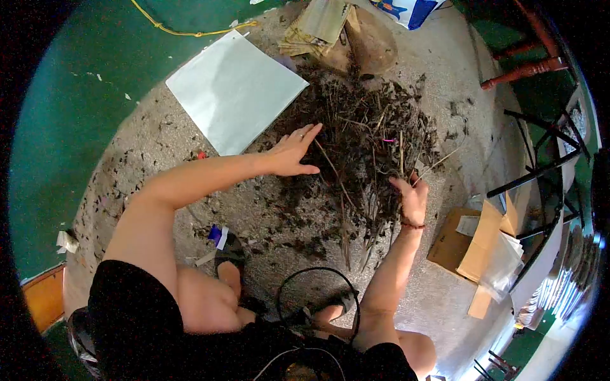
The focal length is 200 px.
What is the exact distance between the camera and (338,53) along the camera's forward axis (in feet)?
1.597

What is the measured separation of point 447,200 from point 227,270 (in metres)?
0.832

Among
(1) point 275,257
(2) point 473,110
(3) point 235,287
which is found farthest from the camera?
(2) point 473,110

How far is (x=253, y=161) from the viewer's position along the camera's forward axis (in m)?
0.340

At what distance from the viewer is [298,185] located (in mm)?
546

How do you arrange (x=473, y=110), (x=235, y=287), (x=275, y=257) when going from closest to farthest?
1. (x=235, y=287)
2. (x=275, y=257)
3. (x=473, y=110)

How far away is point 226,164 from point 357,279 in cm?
53.2

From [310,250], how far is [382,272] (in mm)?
255

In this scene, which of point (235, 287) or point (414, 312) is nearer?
point (235, 287)

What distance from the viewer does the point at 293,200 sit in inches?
21.45

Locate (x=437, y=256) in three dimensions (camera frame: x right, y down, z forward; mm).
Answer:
(531, 243, 655)

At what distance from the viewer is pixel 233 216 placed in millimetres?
522

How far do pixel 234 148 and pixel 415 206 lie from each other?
1.476 feet

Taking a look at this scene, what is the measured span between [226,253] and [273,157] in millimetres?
332

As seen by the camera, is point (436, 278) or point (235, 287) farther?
point (436, 278)

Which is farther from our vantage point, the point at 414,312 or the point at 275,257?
the point at 414,312

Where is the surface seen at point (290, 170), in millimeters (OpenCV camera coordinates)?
(-36, -54, 382)

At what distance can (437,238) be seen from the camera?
0.646 metres

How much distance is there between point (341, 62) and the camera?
49.1cm

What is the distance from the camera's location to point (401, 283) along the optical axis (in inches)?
12.83

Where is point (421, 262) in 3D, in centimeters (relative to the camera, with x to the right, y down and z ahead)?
(43.5, 25.1, 63.5)

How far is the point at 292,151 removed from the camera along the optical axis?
38.2 centimetres

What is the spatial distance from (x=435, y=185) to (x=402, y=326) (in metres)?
0.623
